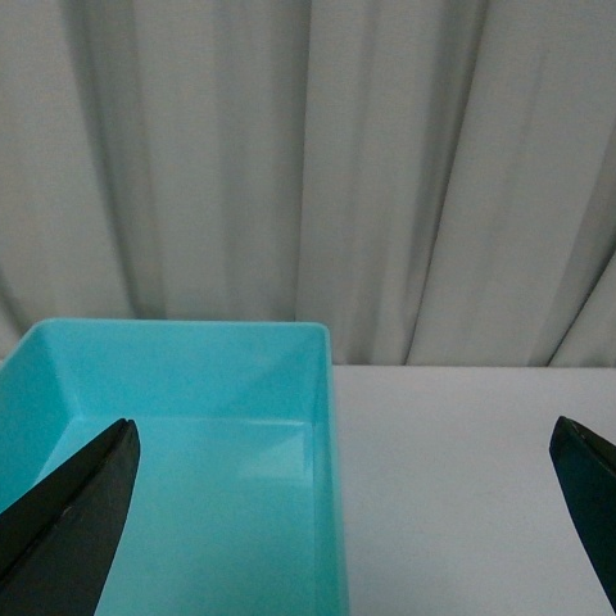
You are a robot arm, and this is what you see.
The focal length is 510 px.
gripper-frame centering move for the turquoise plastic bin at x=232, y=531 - 5.1 cm to the left, 25.3 cm down.
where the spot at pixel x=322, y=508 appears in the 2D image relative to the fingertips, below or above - Below.
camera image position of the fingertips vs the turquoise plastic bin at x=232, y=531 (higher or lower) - Higher.
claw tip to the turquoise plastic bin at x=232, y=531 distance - 30.7 cm.
